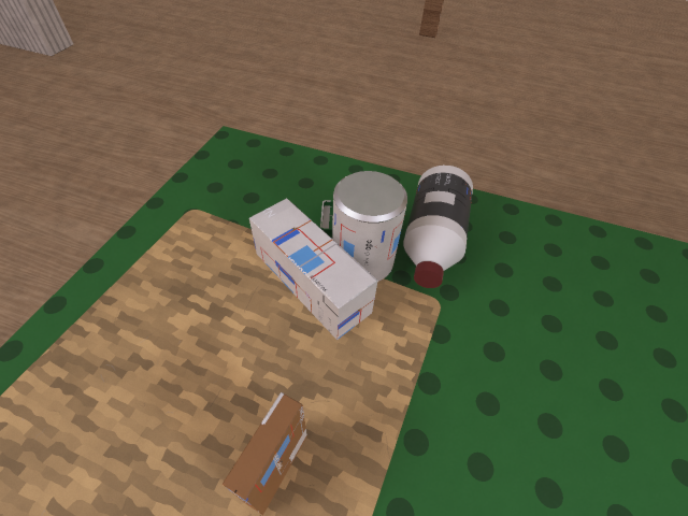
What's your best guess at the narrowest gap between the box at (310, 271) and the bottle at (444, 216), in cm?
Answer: 5 cm
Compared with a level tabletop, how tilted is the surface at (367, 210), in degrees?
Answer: 1 deg
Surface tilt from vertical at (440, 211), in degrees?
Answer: 84 deg
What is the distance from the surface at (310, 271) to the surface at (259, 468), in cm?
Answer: 18 cm
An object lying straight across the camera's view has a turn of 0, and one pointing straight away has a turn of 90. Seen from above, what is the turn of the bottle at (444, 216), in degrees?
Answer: 74 deg
